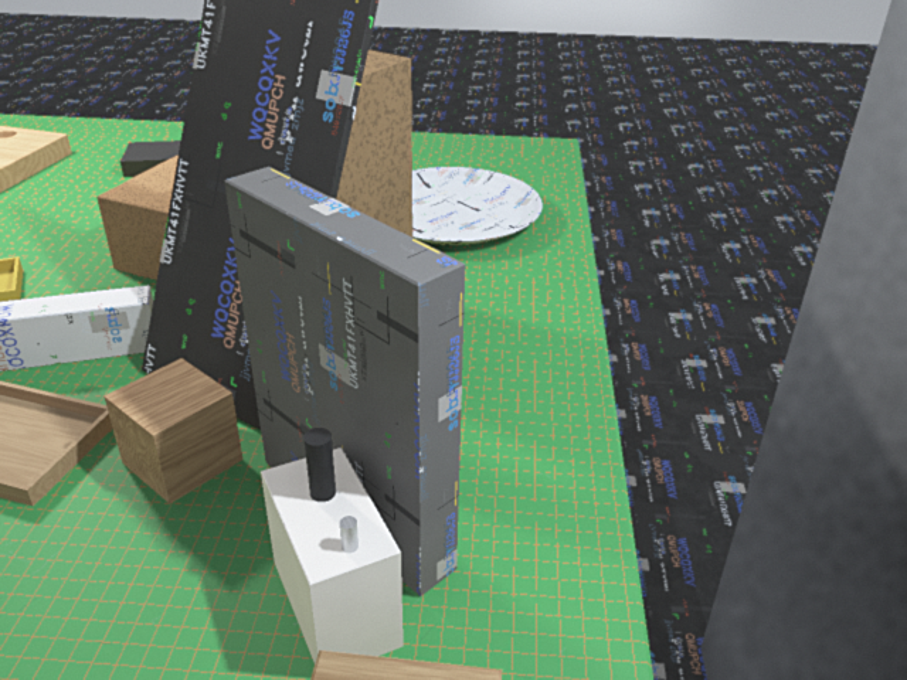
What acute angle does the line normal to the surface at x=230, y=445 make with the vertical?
90°

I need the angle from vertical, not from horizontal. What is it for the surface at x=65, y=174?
90°

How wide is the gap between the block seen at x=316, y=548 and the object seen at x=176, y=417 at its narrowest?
0.07 m

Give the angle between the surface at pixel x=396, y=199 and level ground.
90°

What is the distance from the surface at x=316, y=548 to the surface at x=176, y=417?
0.12 m

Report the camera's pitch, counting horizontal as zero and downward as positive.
34°

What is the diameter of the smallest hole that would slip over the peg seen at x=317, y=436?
0.01 m

